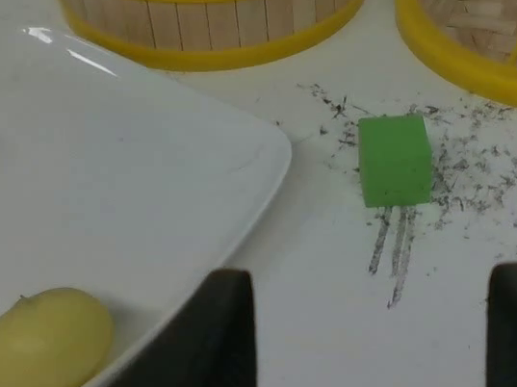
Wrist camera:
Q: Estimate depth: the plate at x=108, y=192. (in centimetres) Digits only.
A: 46.5
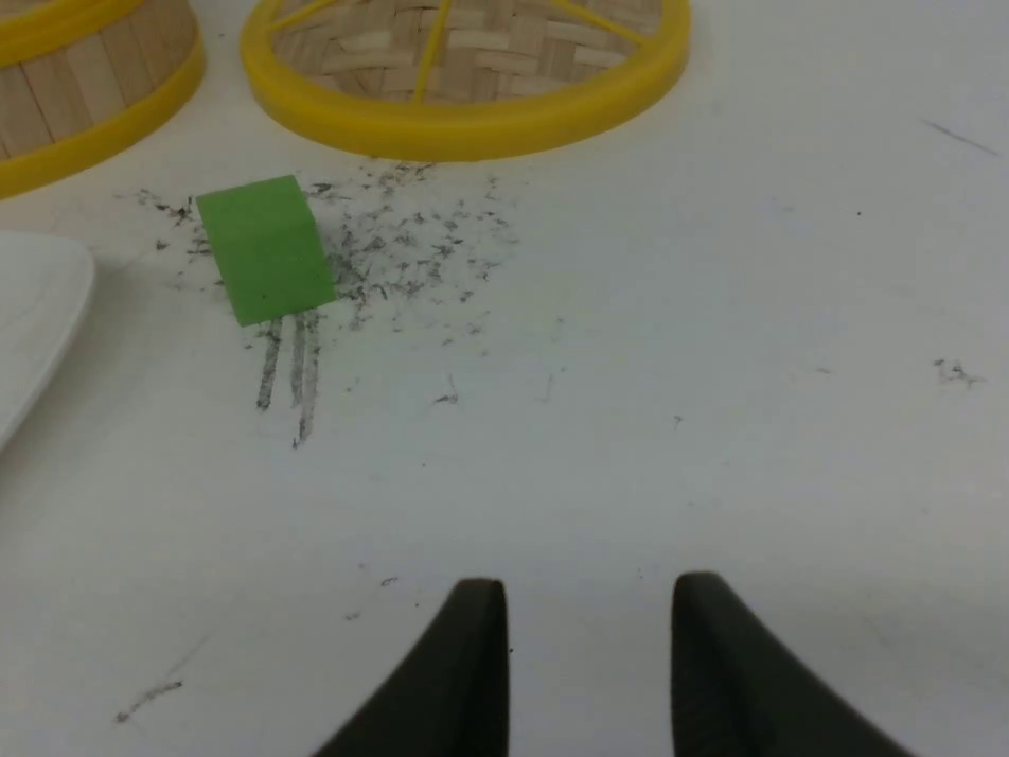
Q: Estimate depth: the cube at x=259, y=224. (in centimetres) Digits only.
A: 32.5
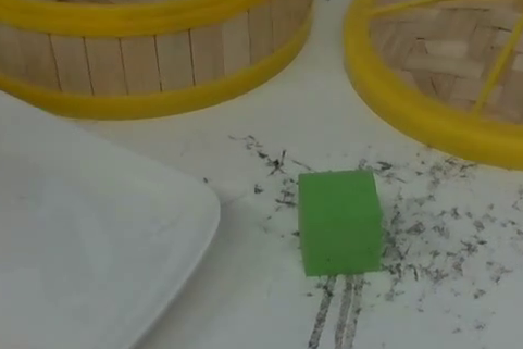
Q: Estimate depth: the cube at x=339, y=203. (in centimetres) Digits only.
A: 43.8
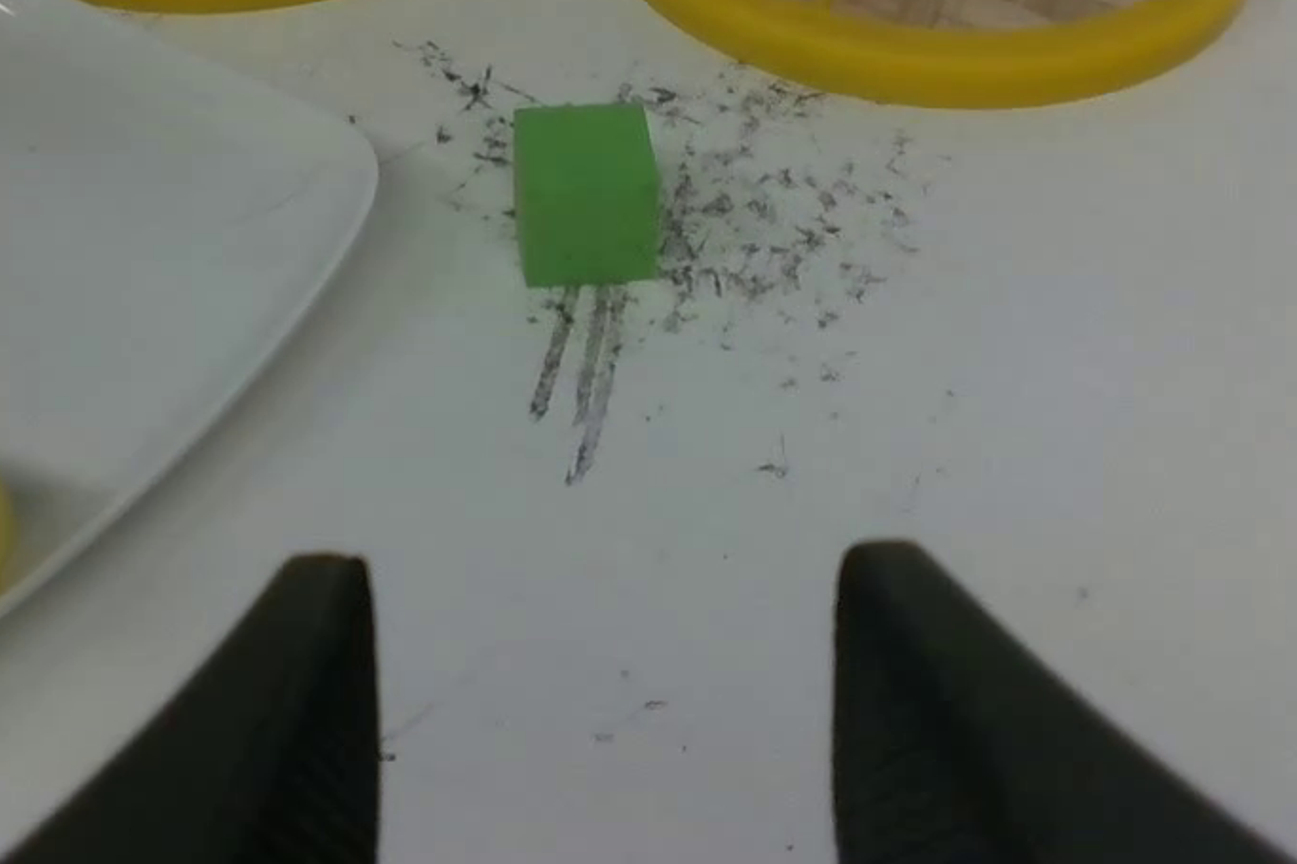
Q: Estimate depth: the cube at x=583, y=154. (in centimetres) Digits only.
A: 44.2
